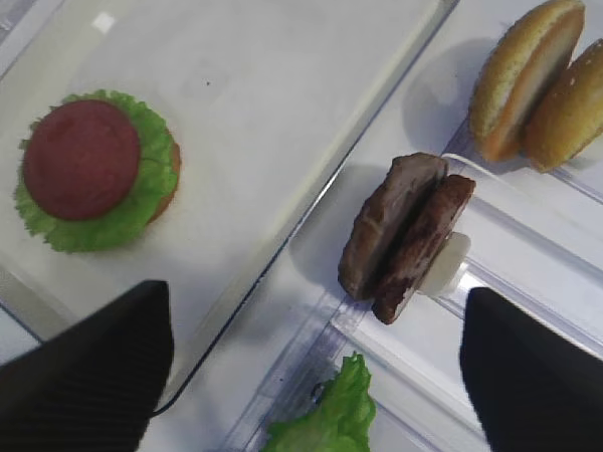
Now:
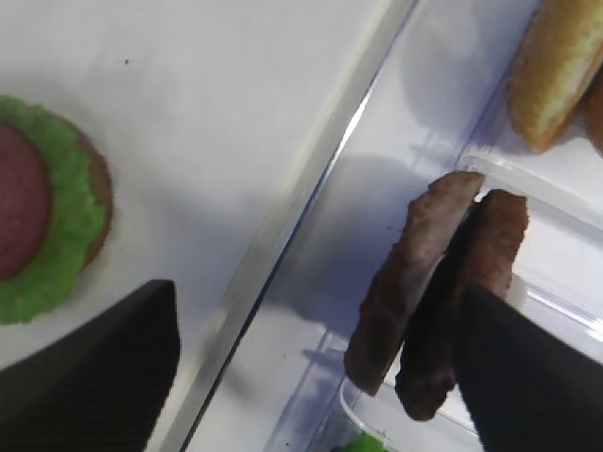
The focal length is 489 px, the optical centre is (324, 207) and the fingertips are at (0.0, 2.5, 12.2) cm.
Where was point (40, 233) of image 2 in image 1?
[126, 187]
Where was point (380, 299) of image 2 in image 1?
[367, 213]
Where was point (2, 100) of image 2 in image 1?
[118, 96]
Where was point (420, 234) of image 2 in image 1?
[397, 173]
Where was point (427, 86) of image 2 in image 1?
[420, 120]
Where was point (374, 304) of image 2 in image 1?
[363, 217]
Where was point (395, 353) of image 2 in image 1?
[373, 255]
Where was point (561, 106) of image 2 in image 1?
[495, 115]
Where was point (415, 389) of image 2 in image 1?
[384, 285]
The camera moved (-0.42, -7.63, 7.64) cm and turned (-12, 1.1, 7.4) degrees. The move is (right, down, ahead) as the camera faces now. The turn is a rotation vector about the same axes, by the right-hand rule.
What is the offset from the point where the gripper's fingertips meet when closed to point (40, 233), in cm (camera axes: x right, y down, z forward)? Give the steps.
In image 1: (126, 187)
Lens distortion: small
Corrected for the turn = (126, 187) rotated by (12, -1.1, -7.4) degrees = (102, 109)
Parallax in y = 109 - 233 = -124 px
Pixels from centre = 109 - 207 = -98 px
Depth = (focal length × move down - pixels from centre × move ahead) / parallax = (489 × (-7.63) - (-98) × 7.64) / (-124) = (-3731.07 - (-748.72)) / (-124) = -2982.35 / (-124) = 24.1 cm
Right of the camera ≈ -13.9 cm
Down from the camera ≈ 1.2 cm
Offset = (right, down, depth) - fingertips = (-13.9, 1.2, 24.1) - (0.0, 2.5, 12.2) = (-13.9, -1.3, 11.9) cm
Would closing now pinch that exact spot? no
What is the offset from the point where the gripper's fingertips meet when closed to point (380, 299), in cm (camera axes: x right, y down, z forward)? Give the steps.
In image 1: (367, 213)
Lens distortion: small
Corrected for the turn = (367, 213) rotated by (12, -1.1, -7.4) degrees = (352, 105)
Parallax in y = 105 - 299 = -194 px
Pixels from centre = 105 - 207 = -102 px
Depth = (focal length × move down - pixels from centre × move ahead) / parallax = (489 × (-7.63) - (-102) × 7.64) / (-194) = (-3731.07 - (-779.28)) / (-194) = -2951.79 / (-194) = 15.2 cm
Right of the camera = (x - centre x) × depth / focal length = (380 - 324) × 15.2 / 489 = 1.7 cm
Down from the camera = (y - centre y) × depth / focal length = (299 - 207) × 15.2 / 489 = 2.9 cm
Offset = (right, down, depth) - fingertips = (1.7, 2.9, 15.2) - (0.0, 2.5, 12.2) = (1.7, 0.4, 3.0) cm
Would closing now pinch that exact spot? no
